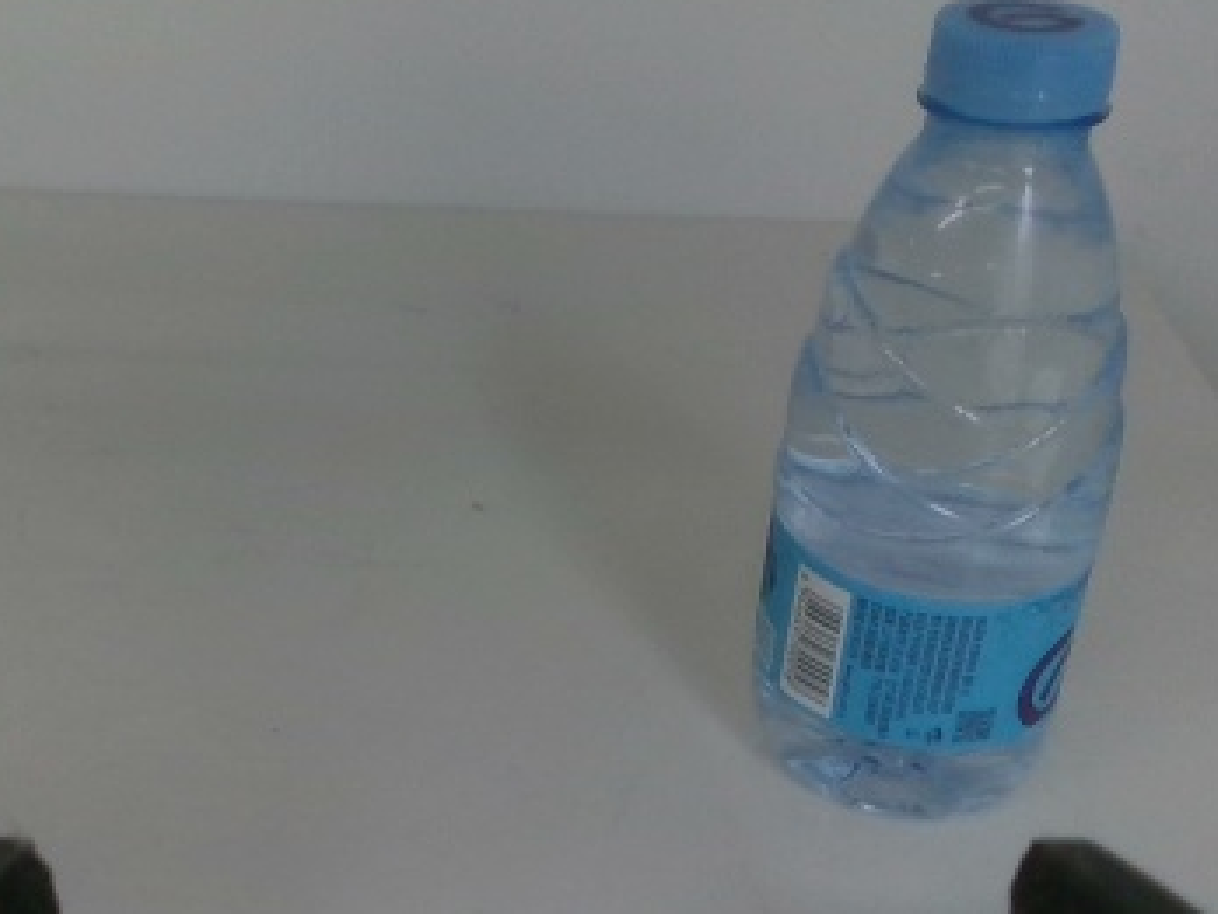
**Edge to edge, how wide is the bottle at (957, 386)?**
Best guess: 6.1 centimetres.

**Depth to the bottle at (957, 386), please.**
Roughly 29.1 centimetres.

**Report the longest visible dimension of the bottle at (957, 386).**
I'd say 16.2 centimetres.

